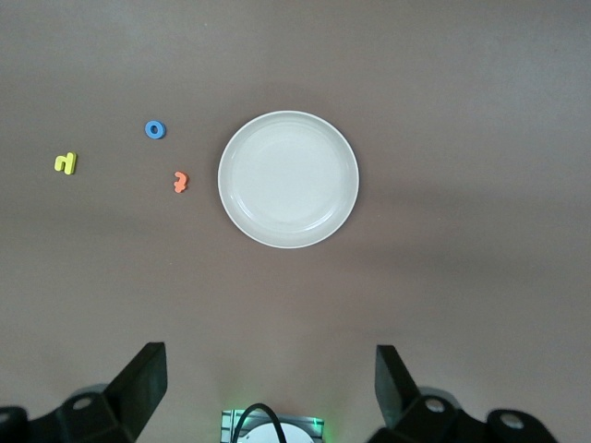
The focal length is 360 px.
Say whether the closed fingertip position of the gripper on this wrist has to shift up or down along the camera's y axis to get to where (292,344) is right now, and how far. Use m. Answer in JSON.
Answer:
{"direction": "down", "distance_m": 0.154}

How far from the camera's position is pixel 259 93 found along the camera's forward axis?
48.9cm

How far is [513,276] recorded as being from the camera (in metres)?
0.58

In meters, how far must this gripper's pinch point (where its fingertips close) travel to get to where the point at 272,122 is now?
0.38

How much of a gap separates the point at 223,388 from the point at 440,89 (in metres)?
0.62

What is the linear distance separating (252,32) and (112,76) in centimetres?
20.1

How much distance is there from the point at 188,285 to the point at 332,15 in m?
0.45

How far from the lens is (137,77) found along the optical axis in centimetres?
48.3

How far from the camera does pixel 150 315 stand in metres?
0.61

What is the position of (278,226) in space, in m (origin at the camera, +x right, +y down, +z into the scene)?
(-0.030, 0.006, 0.547)

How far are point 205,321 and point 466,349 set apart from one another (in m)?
0.46

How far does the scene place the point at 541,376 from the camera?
2.112ft

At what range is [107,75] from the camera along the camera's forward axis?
0.48 metres

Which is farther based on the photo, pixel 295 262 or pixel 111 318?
pixel 111 318

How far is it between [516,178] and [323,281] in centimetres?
33.0

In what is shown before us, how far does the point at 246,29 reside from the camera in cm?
46.3

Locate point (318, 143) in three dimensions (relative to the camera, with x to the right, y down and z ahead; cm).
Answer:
(2.9, -11.2, 50.3)

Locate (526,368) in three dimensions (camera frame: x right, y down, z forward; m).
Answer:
(0.413, 0.263, 0.639)

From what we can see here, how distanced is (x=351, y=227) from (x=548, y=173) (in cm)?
30.0

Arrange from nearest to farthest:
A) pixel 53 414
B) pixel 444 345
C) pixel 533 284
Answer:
1. pixel 53 414
2. pixel 533 284
3. pixel 444 345

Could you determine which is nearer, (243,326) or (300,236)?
(300,236)

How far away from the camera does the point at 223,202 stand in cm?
51.2

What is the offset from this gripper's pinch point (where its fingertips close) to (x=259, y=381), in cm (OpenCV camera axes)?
(-5.9, 23.2, 49.0)

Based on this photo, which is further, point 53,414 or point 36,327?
point 36,327

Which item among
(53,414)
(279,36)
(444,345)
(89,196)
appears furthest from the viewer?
(444,345)

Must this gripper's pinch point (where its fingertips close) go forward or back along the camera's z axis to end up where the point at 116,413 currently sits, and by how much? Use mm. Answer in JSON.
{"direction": "back", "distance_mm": 52}

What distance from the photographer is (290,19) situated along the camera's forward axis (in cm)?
45.9
